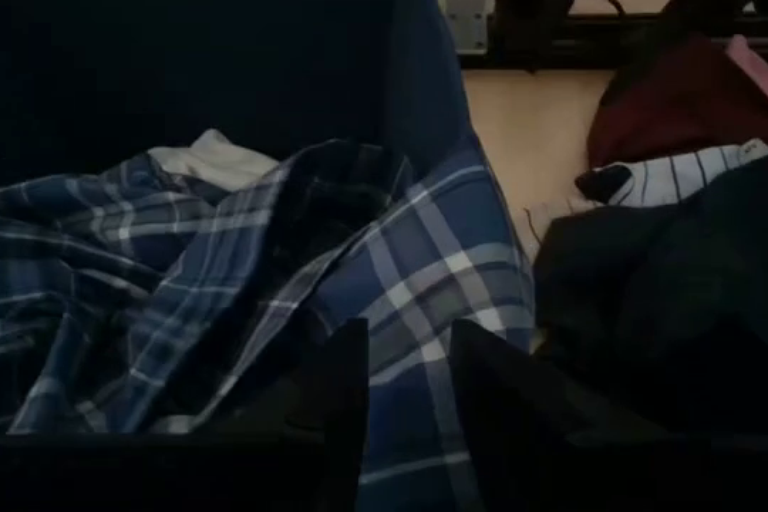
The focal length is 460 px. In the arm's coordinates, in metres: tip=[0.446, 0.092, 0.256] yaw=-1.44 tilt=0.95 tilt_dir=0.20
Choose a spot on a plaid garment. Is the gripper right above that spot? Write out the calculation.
Plaid garment: at (201, 313)
Where the gripper would land: (415, 342)
Error right in the picture: about -0.080 m
Error up in the picture: about 0.036 m
Picture right, in the arm's axes = (cos(yaw), sin(yaw)) = (cos(-1.44), sin(-1.44)) = (0.130, -0.991)
Picture up, in the arm's axes = (-sin(yaw), cos(yaw)) = (0.991, 0.130)
Move = error right * picture right + error up * picture up = -0.080 * (0.130, -0.991) + 0.036 * (0.991, 0.130) = (0.025, 0.084) m
Target = tip + move = (0.446, 0.092) + (0.025, 0.084) = (0.471, 0.176) m
Distance to move = sqrt(0.025^2 + 0.084^2) = 0.088 m
Lined up (within 0.02 m)? 0.088 >= 0.02, so no
